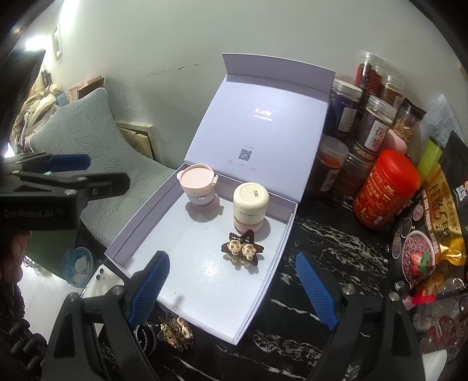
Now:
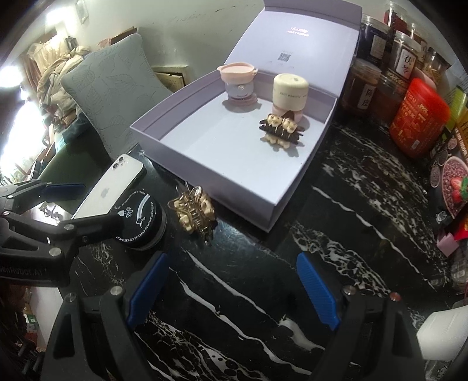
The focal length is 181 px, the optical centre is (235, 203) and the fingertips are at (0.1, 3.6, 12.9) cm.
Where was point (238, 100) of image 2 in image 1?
[201, 207]
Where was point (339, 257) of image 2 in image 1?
[294, 350]
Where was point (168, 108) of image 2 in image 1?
[135, 226]
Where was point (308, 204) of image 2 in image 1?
[267, 315]
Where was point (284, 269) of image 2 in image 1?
[250, 364]
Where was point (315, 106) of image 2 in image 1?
[276, 209]
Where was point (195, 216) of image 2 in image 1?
[178, 336]
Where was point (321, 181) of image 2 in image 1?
[279, 291]
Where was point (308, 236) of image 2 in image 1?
[267, 340]
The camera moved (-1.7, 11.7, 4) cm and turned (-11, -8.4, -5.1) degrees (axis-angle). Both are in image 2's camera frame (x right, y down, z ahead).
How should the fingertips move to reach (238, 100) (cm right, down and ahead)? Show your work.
In image 1: (201, 207)
Lens distortion: too large to triangulate
Depth ≈ 26.8 cm
Right of the camera ≈ 0.5 cm
Down from the camera ≈ -17.1 cm
Offset = (right, down, depth) - fingertips = (0.5, -17.1, 26.8) - (0.1, 3.6, 12.9) = (0.4, -20.7, 13.9) cm
Is that point where the fingertips would close? no
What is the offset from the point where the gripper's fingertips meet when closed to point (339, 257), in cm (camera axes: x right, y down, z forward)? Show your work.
In image 1: (294, 350)
Lens distortion: too large to triangulate
Depth ≈ 16.2 cm
Right of the camera ≈ 11.0 cm
Down from the camera ≈ 5.7 cm
Offset = (right, down, depth) - fingertips = (11.0, 5.7, 16.2) - (0.1, 3.6, 12.9) = (10.9, 2.1, 3.3) cm
Is that point where the fingertips would close? no
